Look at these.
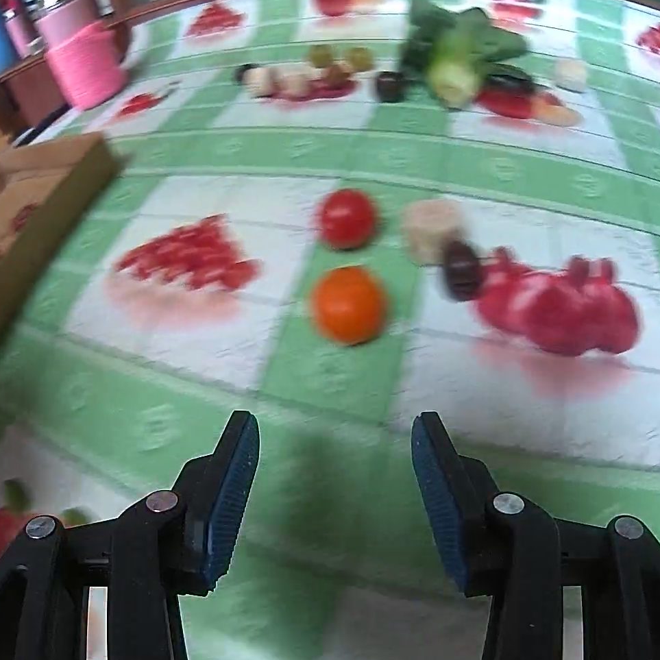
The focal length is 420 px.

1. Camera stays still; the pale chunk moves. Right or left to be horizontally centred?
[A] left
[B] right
[A] left
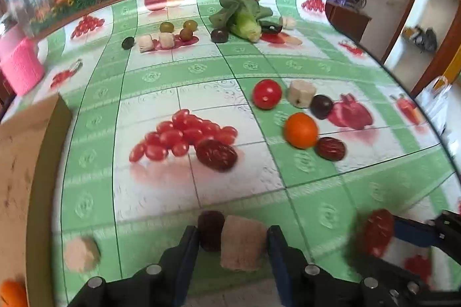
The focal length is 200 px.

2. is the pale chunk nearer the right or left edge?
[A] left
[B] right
[A] left
